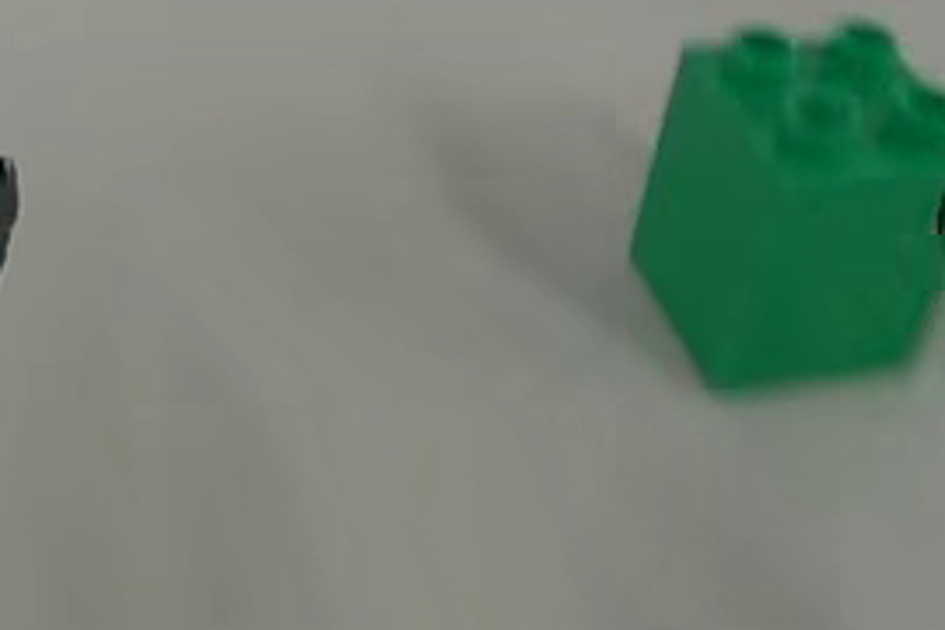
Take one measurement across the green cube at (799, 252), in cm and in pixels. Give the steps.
Actual size ≈ 5.2 cm
Opposite edges: (761, 389), (865, 22)
Size in pixels = √((865 − 761)² + (389 − 22)²) = 381 px
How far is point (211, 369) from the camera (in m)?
0.18
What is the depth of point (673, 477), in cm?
16.9
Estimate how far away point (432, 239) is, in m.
0.20
